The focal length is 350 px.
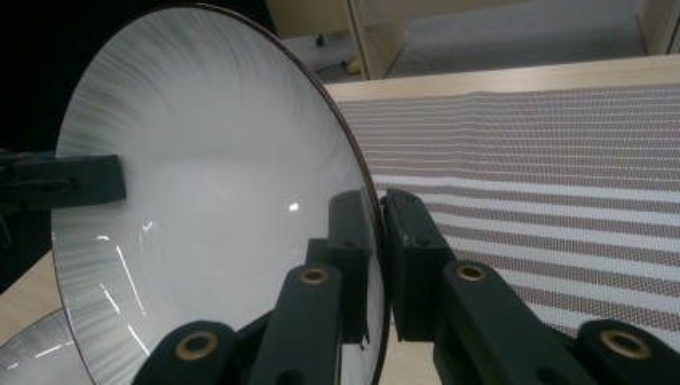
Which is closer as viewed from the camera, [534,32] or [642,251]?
[642,251]

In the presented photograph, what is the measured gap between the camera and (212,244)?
0.174 meters

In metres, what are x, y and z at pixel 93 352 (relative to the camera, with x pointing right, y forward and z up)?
(-0.122, 0.172, -0.079)

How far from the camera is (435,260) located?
0.073 meters

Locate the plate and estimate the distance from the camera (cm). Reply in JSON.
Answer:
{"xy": [215, 199], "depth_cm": 17.0}

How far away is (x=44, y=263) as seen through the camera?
430 mm

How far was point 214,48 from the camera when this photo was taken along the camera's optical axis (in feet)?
0.431

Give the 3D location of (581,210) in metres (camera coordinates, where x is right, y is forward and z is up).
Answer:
(0.188, 0.270, -0.015)

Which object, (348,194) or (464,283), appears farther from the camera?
(348,194)

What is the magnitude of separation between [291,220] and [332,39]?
2724 millimetres

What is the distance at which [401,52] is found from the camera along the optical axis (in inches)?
82.81

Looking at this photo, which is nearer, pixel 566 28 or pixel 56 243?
pixel 56 243

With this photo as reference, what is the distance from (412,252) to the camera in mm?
73

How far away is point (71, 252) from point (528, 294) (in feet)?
0.910

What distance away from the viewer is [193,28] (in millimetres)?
129

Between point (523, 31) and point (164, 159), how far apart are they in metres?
2.174

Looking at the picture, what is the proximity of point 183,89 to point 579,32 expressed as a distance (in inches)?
83.00

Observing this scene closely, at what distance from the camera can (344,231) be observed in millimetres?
82
